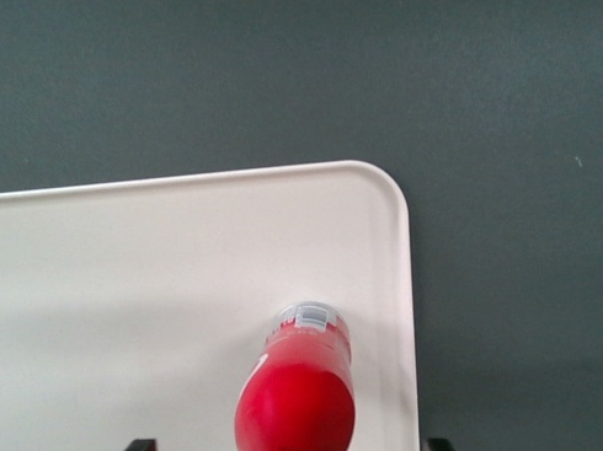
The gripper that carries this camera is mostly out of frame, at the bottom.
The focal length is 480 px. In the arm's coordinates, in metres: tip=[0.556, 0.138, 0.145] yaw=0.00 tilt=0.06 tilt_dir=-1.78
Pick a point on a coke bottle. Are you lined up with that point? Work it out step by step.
Coke bottle: pixel (295, 415)
Where the gripper would land: (286, 449)
Gap right in the image: about 0.003 m
Gap up in the image: about 0.006 m
Image right, in the arm's axes = (cos(yaw), sin(yaw)) = (cos(0.00), sin(0.00)) = (1.000, 0.000)
Image up, in the arm's axes = (-sin(yaw), cos(yaw)) = (0.000, 1.000)
Move = gap right * image right + gap up * image up = 0.003 * (1.000, 0.000) + 0.006 * (0.000, 1.000) = (0.003, 0.006) m
Goal = tip + move = (0.556, 0.138) + (0.003, 0.006) = (0.559, 0.144) m
Distance to move = sqrt(0.003^2 + 0.006^2) = 0.007 m
Lined up (within 0.02 m)? 0.007 < 0.02, so yes
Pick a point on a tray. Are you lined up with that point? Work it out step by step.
Tray: pixel (102, 300)
Where the gripper would land: (286, 449)
Gap right in the image: about -0.130 m
Gap up in the image: about 0.018 m
Image right, in the arm's axes = (cos(yaw), sin(yaw)) = (cos(0.00), sin(0.00)) = (1.000, 0.000)
Image up, in the arm's axes = (-sin(yaw), cos(yaw)) = (0.000, 1.000)
Move = gap right * image right + gap up * image up = -0.130 * (1.000, 0.000) + 0.018 * (0.000, 1.000) = (-0.130, 0.018) m
Goal = tip + move = (0.556, 0.138) + (-0.130, 0.018) = (0.426, 0.156) m
Distance to move = sqrt((-0.130)^2 + 0.018^2) = 0.131 m
Lined up (within 0.02 m)? 0.131 >= 0.02, so no
